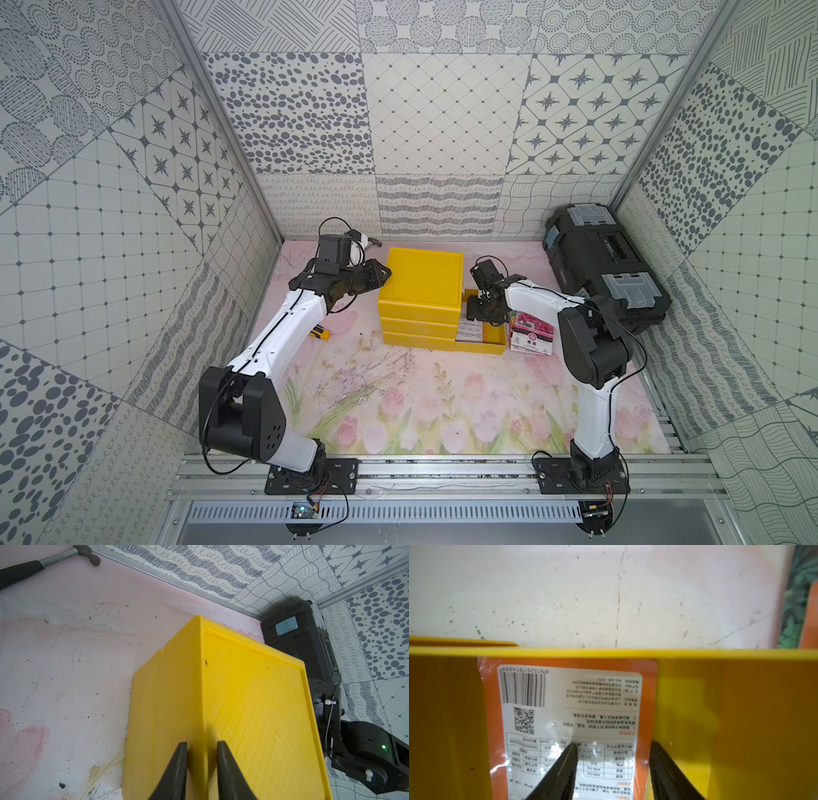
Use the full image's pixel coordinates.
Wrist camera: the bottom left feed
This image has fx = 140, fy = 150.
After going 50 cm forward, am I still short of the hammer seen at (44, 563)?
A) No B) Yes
A
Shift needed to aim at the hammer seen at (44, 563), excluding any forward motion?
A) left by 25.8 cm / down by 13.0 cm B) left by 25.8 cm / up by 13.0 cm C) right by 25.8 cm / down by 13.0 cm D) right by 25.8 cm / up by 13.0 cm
B
